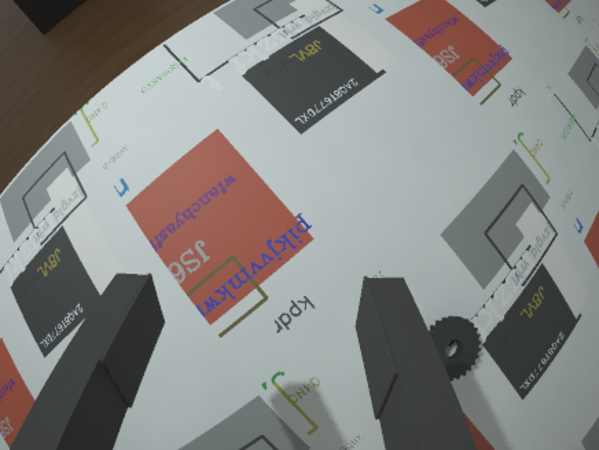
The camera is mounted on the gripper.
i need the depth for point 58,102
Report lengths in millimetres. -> ~860 millimetres
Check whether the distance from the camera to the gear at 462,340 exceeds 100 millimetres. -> Yes
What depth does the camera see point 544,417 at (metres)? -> ~0.153 metres
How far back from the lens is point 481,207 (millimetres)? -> ~180 millimetres
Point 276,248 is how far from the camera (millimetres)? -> ~174 millimetres
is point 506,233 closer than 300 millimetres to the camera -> Yes
